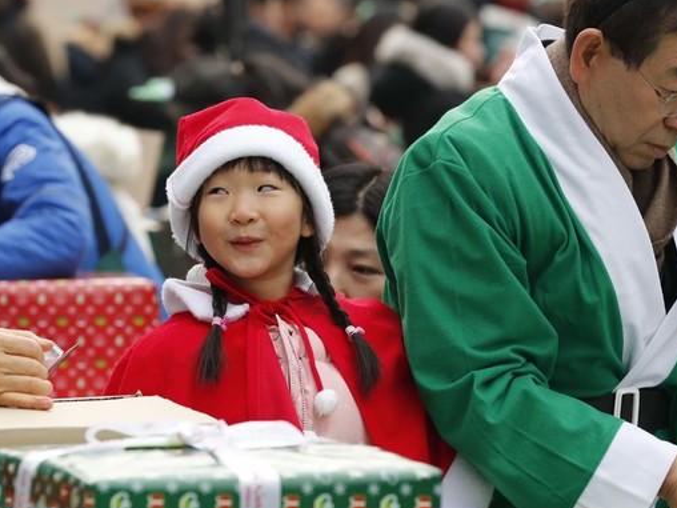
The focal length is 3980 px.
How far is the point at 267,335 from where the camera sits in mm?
6592

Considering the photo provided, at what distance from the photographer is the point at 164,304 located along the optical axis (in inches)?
267

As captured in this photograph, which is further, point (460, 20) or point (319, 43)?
point (319, 43)

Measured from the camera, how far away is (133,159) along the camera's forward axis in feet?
41.2

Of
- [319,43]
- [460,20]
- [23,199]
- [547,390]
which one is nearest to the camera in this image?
[547,390]

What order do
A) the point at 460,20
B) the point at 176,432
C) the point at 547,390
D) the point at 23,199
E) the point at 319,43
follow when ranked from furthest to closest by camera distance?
the point at 319,43, the point at 460,20, the point at 23,199, the point at 547,390, the point at 176,432

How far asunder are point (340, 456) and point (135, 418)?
783 millimetres

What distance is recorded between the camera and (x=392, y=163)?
13.6 metres

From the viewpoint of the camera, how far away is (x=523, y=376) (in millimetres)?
6312

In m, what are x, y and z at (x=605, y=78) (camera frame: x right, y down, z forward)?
(0.44, -0.29, 6.55)

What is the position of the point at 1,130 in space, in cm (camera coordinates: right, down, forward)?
(-87, -32, 1030)

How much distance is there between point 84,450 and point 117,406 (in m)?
0.97

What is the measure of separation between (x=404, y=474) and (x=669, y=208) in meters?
2.27

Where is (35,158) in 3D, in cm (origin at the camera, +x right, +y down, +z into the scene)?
(-79, -25, 1033)

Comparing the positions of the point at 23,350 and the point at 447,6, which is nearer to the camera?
the point at 23,350

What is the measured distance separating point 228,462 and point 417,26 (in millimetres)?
15025

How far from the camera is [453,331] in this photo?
6.35 m

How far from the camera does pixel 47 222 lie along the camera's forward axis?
399 inches

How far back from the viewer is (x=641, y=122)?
650 centimetres

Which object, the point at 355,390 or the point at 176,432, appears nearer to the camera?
the point at 176,432

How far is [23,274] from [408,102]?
818cm

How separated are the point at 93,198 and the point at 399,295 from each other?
4064mm

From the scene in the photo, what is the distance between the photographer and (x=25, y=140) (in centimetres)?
1035
